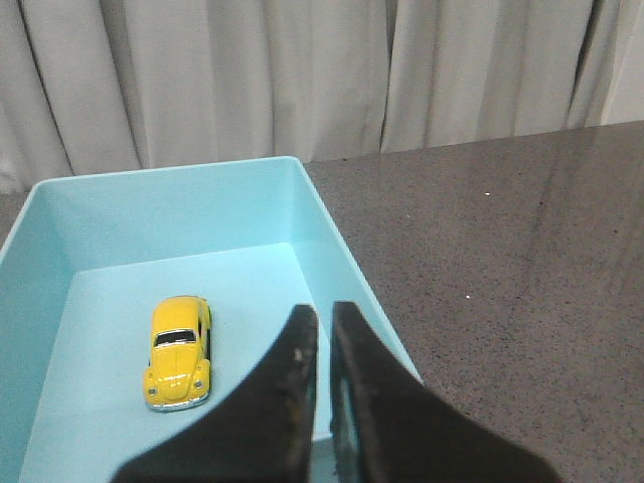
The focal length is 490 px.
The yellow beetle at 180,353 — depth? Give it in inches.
14.4in
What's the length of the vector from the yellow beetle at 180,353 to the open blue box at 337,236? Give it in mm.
144mm
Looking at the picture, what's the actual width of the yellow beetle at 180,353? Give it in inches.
1.7in
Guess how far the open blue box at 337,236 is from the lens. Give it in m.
0.372m
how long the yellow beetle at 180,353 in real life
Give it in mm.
85mm
